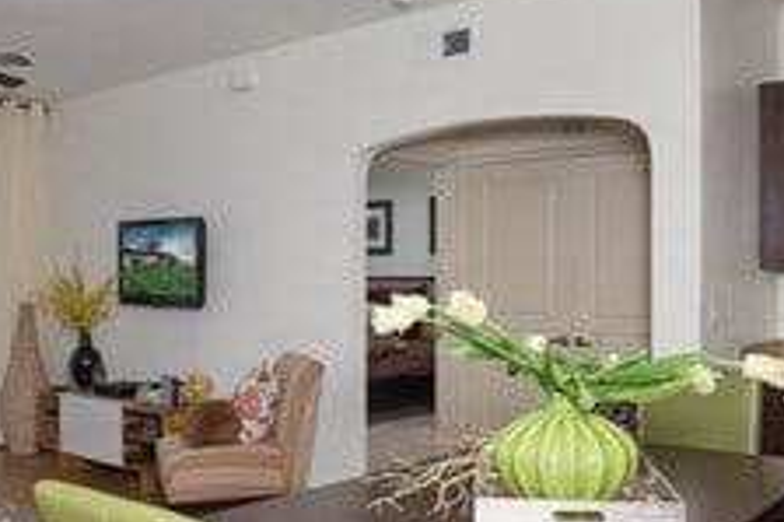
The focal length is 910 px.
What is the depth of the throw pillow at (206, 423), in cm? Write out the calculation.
Endpoints: (180, 422), (239, 422)
Physical span: about 30.6 cm
Apparent span = 239 - 180 = 59 px
Depth = focal length * physical span / apparent span = 910 * 30.6 / 59 = 472.0 cm
